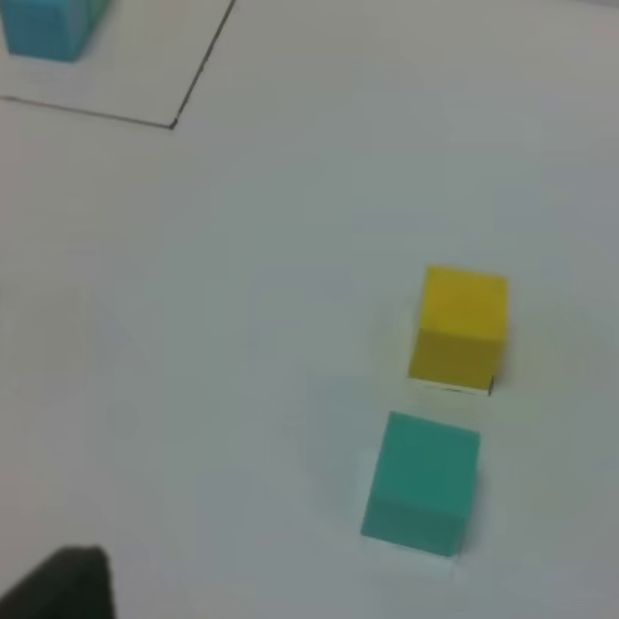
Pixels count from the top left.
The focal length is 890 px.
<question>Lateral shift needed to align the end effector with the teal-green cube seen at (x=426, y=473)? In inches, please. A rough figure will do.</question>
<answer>right by 1</answer>
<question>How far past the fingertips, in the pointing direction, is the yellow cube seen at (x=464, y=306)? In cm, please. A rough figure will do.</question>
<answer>29</answer>
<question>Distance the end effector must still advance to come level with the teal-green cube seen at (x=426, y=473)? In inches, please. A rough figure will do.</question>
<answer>8</answer>
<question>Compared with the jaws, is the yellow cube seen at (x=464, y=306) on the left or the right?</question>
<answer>right</answer>
